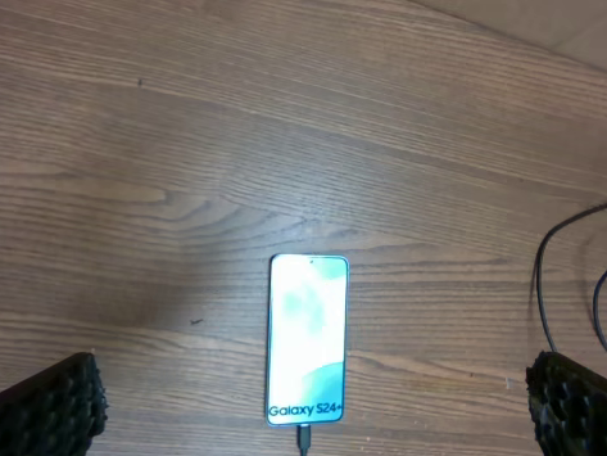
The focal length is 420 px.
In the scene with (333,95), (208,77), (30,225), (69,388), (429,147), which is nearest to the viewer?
(69,388)

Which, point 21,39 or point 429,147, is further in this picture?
point 429,147

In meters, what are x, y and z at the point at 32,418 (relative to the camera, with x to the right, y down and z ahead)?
(-0.042, 0.030, 0.064)

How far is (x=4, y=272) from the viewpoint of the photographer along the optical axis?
33.5 centimetres

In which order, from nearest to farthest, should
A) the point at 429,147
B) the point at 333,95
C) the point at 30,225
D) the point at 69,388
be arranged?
the point at 69,388 < the point at 30,225 < the point at 333,95 < the point at 429,147

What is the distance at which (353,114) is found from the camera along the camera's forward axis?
0.422 meters

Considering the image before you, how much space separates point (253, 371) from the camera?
384 millimetres

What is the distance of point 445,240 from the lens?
444mm

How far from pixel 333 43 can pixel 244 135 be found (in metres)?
0.134

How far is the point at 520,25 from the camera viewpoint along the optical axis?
458mm

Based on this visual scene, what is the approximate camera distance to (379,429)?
1.362ft

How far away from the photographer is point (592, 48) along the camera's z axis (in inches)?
18.90

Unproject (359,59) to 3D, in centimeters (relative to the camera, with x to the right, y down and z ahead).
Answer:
(5.8, -17.2, 42.7)

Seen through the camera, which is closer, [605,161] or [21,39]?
[21,39]

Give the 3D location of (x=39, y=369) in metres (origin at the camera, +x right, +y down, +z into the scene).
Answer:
(-0.217, 0.116, 0.339)

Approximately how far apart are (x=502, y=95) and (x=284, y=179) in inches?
10.82

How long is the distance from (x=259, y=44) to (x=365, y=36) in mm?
112

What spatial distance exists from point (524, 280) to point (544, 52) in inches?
10.67

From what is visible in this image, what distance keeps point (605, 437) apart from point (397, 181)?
369mm

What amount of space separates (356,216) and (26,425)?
370mm

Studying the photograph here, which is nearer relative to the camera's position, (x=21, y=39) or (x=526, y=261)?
(x=21, y=39)

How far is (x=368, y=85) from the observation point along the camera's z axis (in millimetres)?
428

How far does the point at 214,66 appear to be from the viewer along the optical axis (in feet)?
1.271
